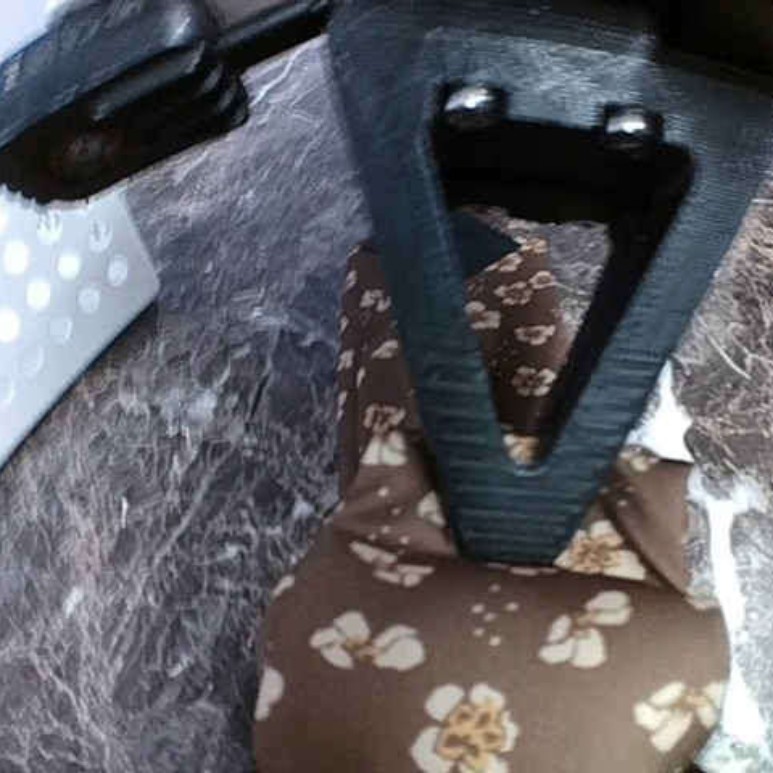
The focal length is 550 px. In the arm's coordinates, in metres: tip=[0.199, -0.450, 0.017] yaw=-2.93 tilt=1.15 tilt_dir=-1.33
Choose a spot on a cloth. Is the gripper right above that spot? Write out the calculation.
Cloth: at (491, 677)
Spot straight below the gripper: (474, 681)
Offset right in the image ≈ 0.004 m
Offset up in the image ≈ -0.007 m
Image right, in the arm's axes = (cos(yaw), sin(yaw)) = (cos(-2.93), sin(-2.93)) = (-0.978, -0.210)
Image up, in the arm's axes = (-sin(yaw), cos(yaw)) = (0.210, -0.978)
Move = offset right × image right + offset up × image up = 0.004 × (-0.978, -0.210) + (-0.007) × (0.210, -0.978) = (-0.005, 0.006) m
Target = tip + move = (0.199, -0.450) + (-0.005, 0.006) = (0.194, -0.444) m
Distance to move = √((-0.005)² + 0.006²) = 0.008 m
Lined up (within 0.02 m)? 0.008 < 0.02, so yes
